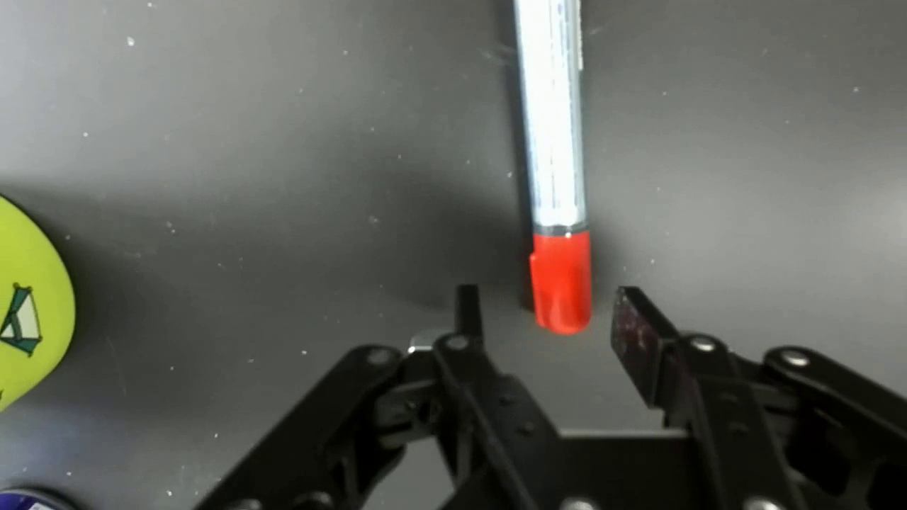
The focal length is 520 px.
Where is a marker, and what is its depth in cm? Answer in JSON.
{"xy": [549, 36], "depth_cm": 15.0}
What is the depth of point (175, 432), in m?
0.200
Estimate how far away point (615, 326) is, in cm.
16.9
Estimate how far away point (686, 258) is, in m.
0.186
